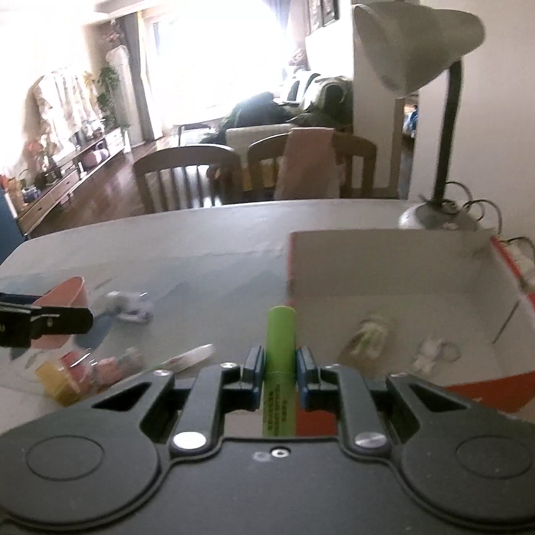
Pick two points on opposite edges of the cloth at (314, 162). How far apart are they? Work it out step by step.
Real span ≈ 18.2 cm
Endpoints: (281, 164), (336, 162)
Span in the image = √((336 − 281)² + (164 − 162)²) = 55 px
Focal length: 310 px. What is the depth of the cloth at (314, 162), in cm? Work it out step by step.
Distance = focal length × real span / span in the image = 310 × 18.2 / 55 = 102.6 cm
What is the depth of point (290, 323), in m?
0.137
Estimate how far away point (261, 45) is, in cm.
351.4
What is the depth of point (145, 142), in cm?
421.6
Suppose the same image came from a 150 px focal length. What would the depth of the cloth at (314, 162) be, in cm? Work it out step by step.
Distance = focal length × real span / span in the image = 150 × 18.2 / 55 = 49.6 cm
